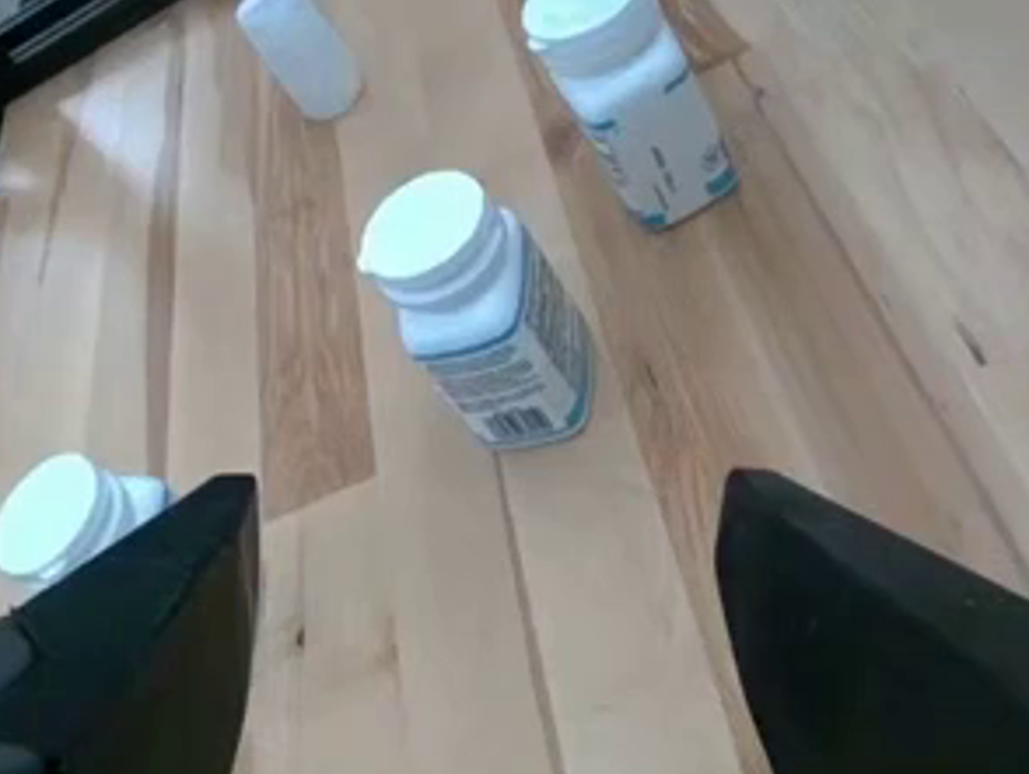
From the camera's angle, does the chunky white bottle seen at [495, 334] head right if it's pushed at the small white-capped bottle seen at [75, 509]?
no
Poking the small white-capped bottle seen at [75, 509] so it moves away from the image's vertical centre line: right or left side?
right
